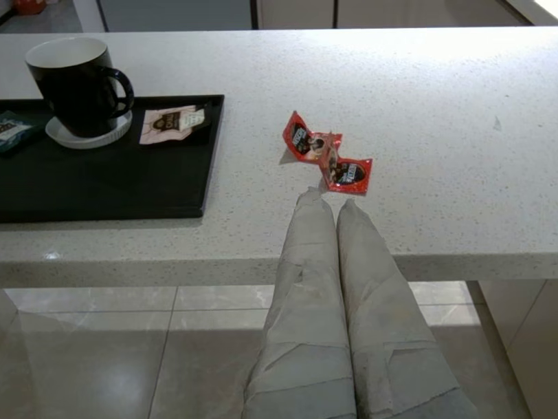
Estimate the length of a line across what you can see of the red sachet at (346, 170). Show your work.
Actual size ~ 5.5 cm
Endpoints: (319, 166), (369, 175)
Size in the image = sqrt((369 - 319)**2 + (175 - 166)**2) = 51 px
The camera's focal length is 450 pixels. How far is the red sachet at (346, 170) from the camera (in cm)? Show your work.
Depth = focal length * actual size / size in the image = 450 * 5.5 / 51 = 48.5 cm
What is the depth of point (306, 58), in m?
0.69
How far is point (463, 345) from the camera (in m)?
1.41
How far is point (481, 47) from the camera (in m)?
0.73
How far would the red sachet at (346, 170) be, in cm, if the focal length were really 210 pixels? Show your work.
Depth = focal length * actual size / size in the image = 210 * 5.5 / 51 = 22.6 cm
